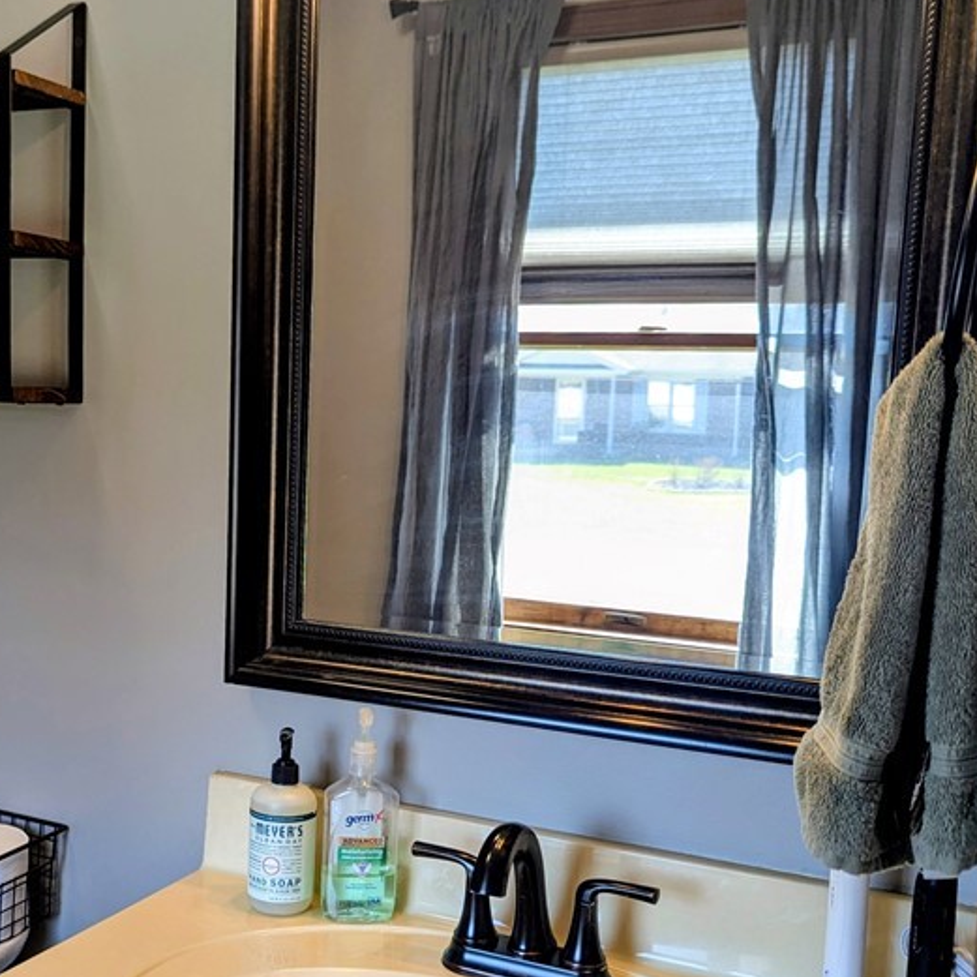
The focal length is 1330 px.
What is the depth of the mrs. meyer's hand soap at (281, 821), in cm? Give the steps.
Endpoints: (286, 728), (279, 916)
Actual span ≈ 18.5 cm
Span in pixels = sqrt((286 - 279)^2 + (916 - 728)^2) = 188 px
Depth = focal length * actual span / span in pixels = 1330 * 18.5 / 188 = 130.9 cm
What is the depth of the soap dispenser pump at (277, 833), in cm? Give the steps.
Endpoints: (282, 729), (282, 916)
Actual span ≈ 18.5 cm
Span in pixels = 916 - 729 = 187 px
Depth = focal length * actual span / span in pixels = 1330 * 18.5 / 187 = 131.6 cm
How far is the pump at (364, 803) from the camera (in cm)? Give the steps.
Endpoints: (363, 709), (361, 923)
Actual span ≈ 20.8 cm
Span in pixels = sqrt((363 - 361)^2 + (923 - 709)^2) = 214 px
Depth = focal length * actual span / span in pixels = 1330 * 20.8 / 214 = 129.3 cm
